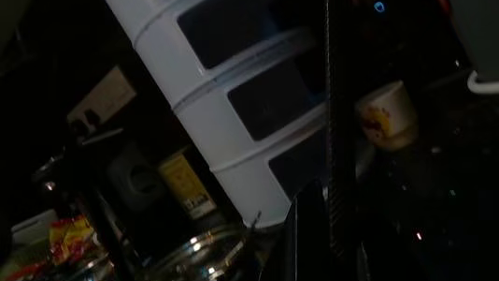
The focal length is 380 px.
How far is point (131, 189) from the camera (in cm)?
75.4
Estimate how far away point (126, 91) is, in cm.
89.1
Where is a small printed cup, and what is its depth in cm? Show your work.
Pixel: (389, 113)
Opposite edges: (363, 130), (413, 108)
Size in pixels = √((413 - 363)² + (130 - 108)²) = 55 px
Actual size ≈ 7.9 cm
Depth = focal length · actual size / size in pixels = 380 · 7.9 / 55 = 54.6 cm
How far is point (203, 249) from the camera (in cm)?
43.0
